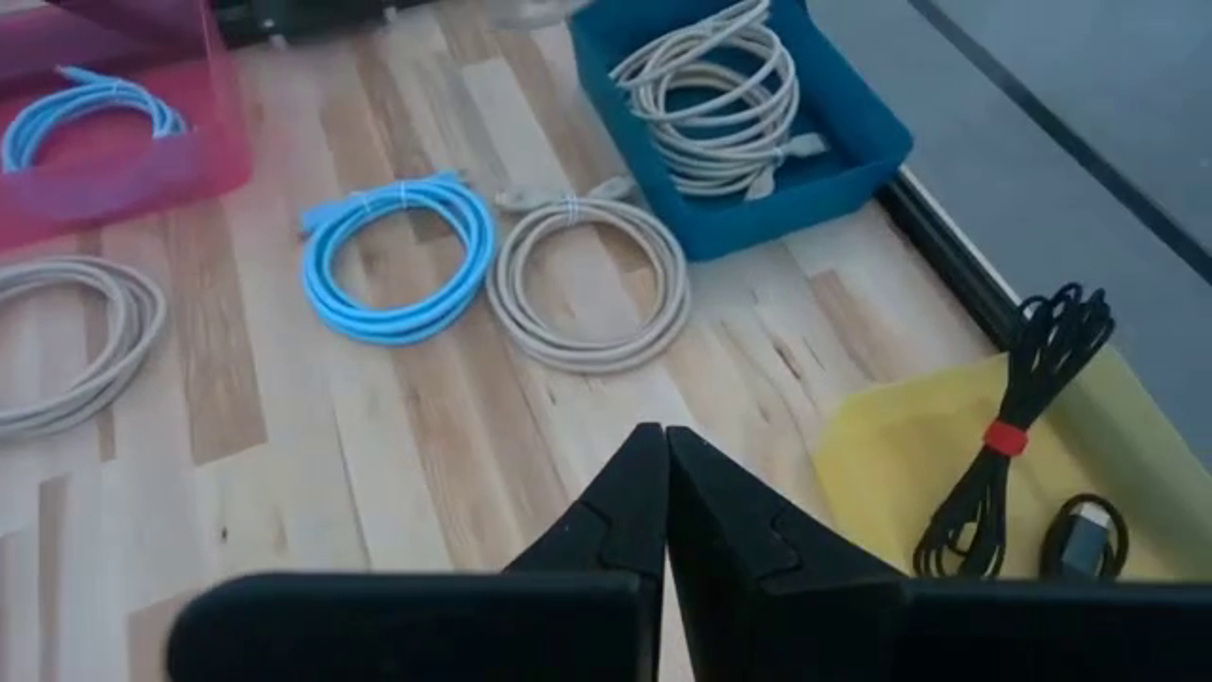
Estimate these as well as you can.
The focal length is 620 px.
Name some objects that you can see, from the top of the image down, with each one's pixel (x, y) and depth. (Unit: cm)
- coiled blue cable: [78, 108]; 51.3 cm
- coiled beige cable: [731, 143]; 48.8 cm
- teal plastic bin: [868, 144]; 48.3 cm
- pink plastic bin: [101, 167]; 43.8 cm
- coiled beige cable: [546, 215]; 48.5 cm
- coiled blue cable: [328, 226]; 46.2 cm
- coiled beige cable: [137, 309]; 43.6 cm
- black cable bundle: [1061, 334]; 34.1 cm
- yellow tray: [885, 461]; 39.8 cm
- black USB cable: [1087, 538]; 36.5 cm

